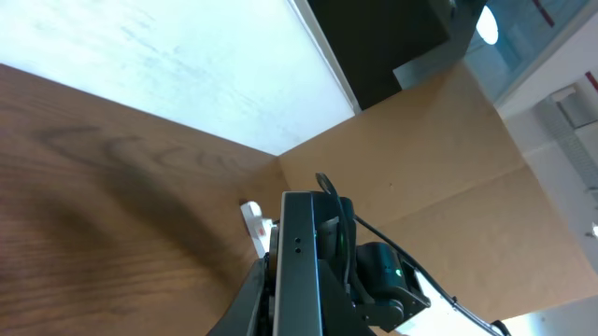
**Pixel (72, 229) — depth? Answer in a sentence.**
The distance between the lens and pixel (72, 229) is 14.9 in.

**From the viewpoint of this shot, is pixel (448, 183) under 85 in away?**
yes

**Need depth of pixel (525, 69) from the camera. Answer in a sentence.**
Pixel (525, 69) is at a depth of 74.5 in.

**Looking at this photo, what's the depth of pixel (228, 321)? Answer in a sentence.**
Pixel (228, 321) has a depth from the camera of 2.4 in.

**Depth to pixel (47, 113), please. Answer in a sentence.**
In camera coordinates, pixel (47, 113) has a depth of 16.4 in.

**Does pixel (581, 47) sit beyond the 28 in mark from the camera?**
yes

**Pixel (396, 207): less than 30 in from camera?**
no

